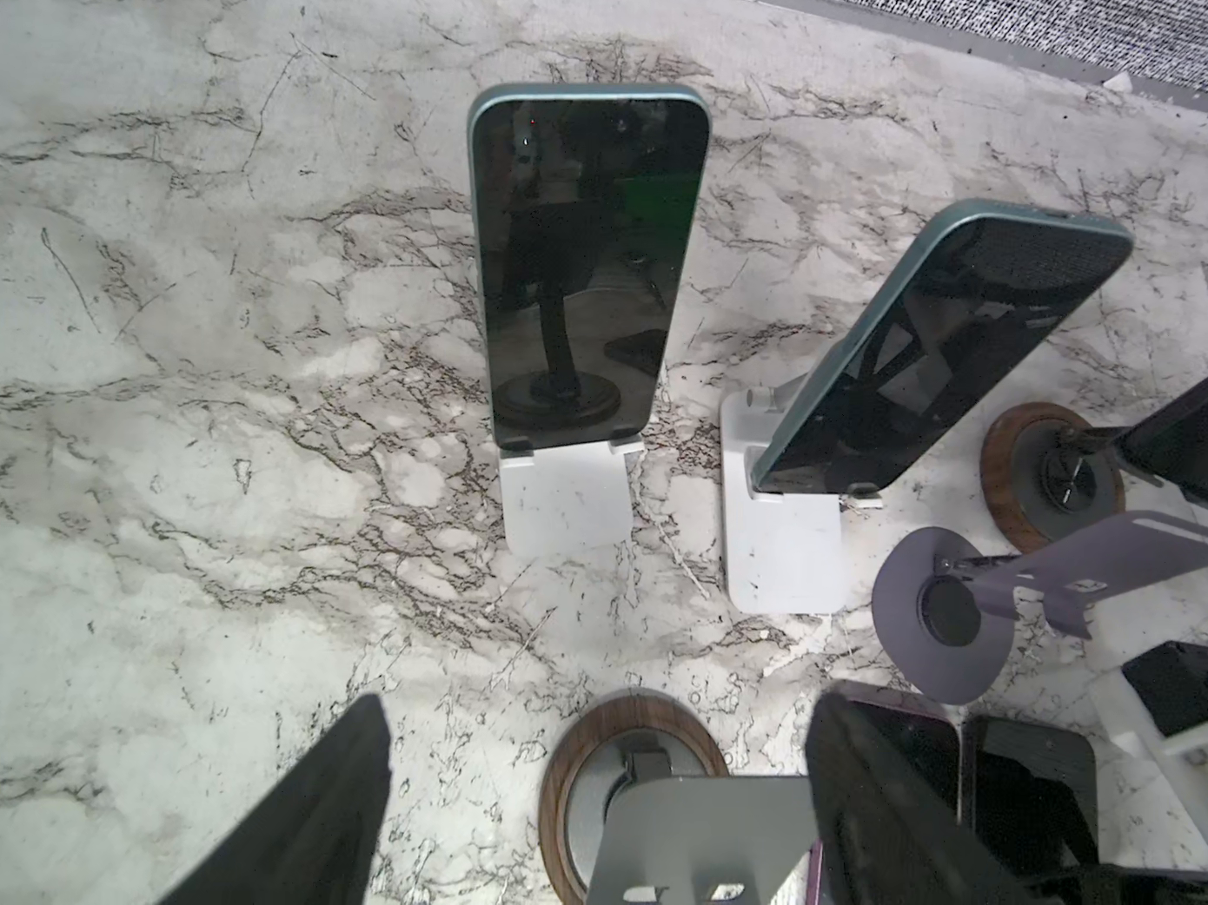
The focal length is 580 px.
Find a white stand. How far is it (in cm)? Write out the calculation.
Location: (563, 498)
Opposite edges: (503, 509), (630, 493)
Size in pixels = sqrt((630 - 503)**2 + (509 - 493)**2) = 128 px
Real size ~ 6.5 cm
Depth = focal length * real size / size in pixels = 580 * 6.5 / 128 = 29.5 cm
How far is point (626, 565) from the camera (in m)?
0.300
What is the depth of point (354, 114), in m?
0.335
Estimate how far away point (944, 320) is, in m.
0.192
